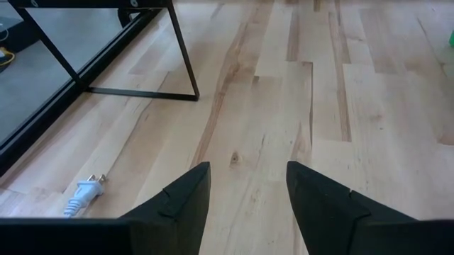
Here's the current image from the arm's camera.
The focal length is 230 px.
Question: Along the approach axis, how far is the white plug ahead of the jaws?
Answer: Roughly 10.3 cm

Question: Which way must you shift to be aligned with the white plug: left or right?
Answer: Left

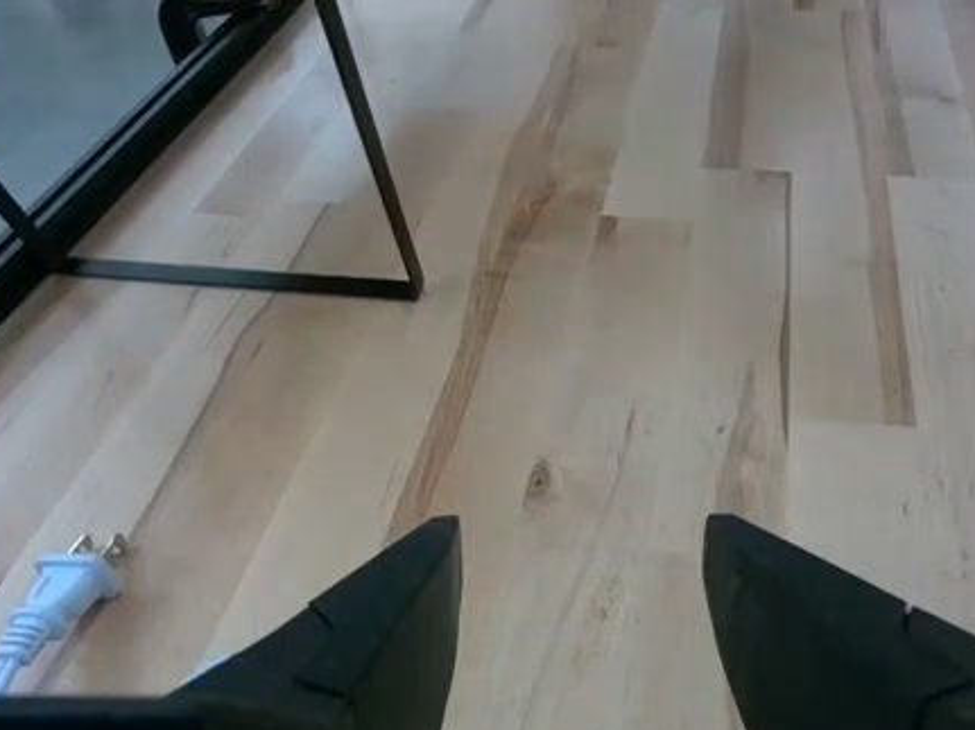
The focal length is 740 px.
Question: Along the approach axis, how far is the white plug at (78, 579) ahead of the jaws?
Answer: Roughly 10.4 cm

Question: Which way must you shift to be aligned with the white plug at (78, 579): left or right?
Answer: Left

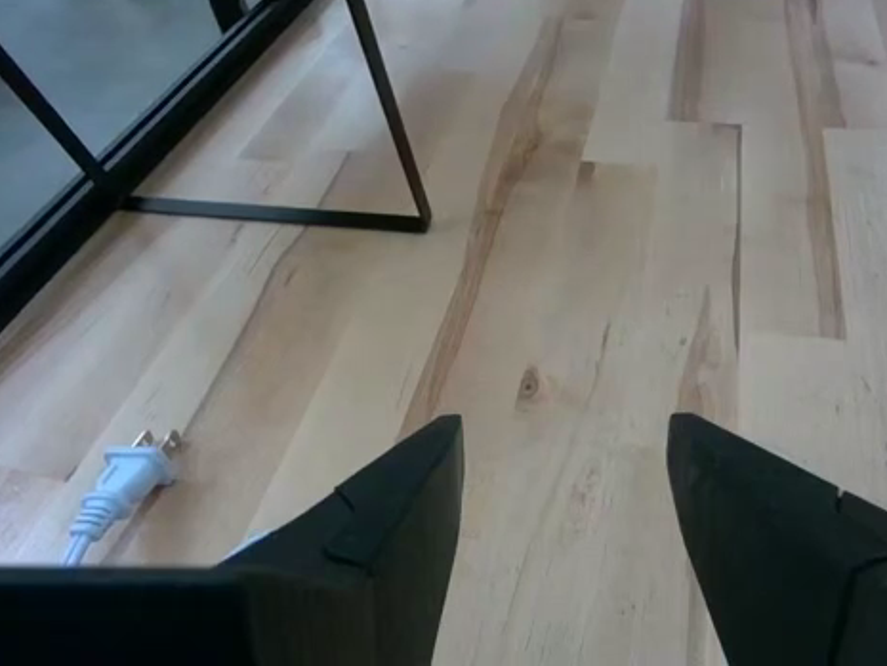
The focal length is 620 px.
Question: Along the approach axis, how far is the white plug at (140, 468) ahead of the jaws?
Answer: Roughly 10.4 cm

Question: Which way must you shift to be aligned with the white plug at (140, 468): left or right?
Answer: Left

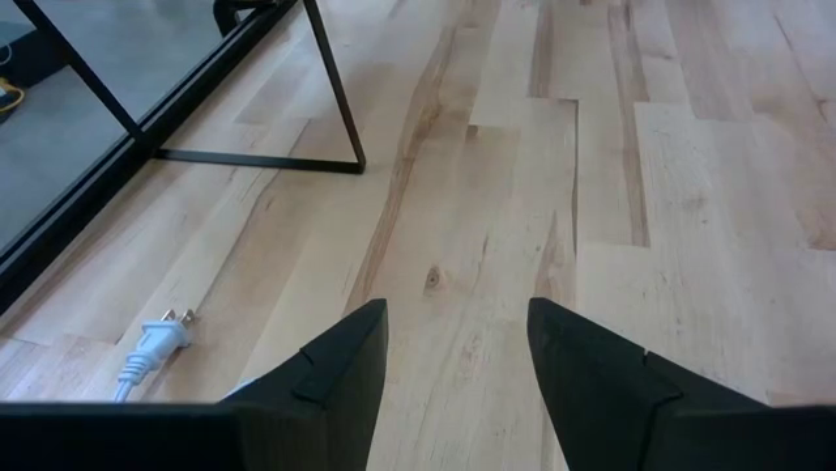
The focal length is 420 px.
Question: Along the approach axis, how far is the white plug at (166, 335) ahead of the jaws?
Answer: Roughly 10.4 cm

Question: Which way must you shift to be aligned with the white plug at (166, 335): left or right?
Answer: Left

